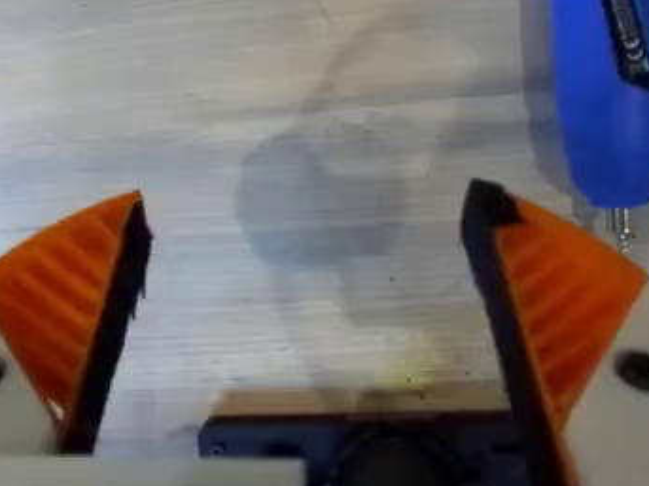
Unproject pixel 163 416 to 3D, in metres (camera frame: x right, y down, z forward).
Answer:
(-0.086, 0.092, 0.369)

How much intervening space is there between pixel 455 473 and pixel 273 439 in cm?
9.0

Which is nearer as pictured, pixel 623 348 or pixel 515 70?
pixel 623 348

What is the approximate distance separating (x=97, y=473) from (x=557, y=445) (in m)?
0.073

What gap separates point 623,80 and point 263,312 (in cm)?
19.4

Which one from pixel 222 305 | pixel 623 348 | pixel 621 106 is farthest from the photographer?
pixel 222 305

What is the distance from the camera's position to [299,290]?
13.65 inches

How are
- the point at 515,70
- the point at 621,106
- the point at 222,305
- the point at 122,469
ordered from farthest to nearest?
the point at 222,305, the point at 515,70, the point at 621,106, the point at 122,469

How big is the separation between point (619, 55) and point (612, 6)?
1.9 centimetres

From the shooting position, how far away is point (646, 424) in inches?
4.52

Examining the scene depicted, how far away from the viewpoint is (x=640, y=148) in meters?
0.281

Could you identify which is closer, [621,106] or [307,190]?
[621,106]

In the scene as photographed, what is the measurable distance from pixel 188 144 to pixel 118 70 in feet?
0.163

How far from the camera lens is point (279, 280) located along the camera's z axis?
0.347 m

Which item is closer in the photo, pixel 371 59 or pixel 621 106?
pixel 621 106

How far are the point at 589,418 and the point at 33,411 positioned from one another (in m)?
0.092

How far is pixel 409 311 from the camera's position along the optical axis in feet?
1.129

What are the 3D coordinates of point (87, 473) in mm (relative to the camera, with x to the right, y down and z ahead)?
(-36, 35, 105)

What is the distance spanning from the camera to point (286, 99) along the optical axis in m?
0.327

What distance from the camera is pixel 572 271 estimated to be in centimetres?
14.9

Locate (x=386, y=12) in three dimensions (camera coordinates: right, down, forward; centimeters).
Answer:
(2.8, -10.6, 31.4)

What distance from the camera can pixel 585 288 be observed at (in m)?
0.144

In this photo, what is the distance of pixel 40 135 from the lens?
341 mm
